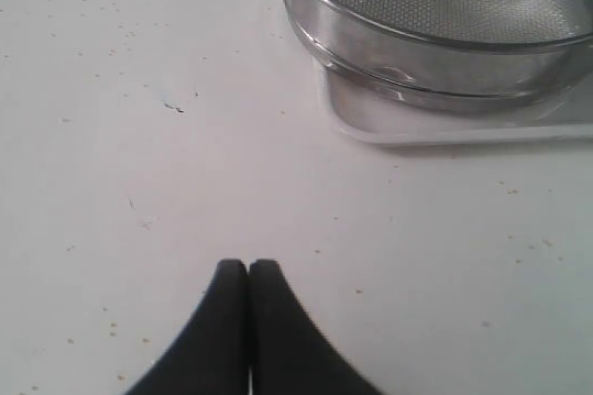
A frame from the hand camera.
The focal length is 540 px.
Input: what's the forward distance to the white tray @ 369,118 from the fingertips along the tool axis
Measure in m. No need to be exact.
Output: 0.19 m
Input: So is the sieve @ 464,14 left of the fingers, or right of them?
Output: Right
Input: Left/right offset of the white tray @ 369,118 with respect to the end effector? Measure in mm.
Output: 72 mm right
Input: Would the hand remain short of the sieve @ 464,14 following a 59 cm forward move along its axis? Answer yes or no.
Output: No
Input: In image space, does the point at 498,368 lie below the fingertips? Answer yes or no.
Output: Yes
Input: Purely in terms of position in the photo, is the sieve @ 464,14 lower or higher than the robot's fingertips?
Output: Higher
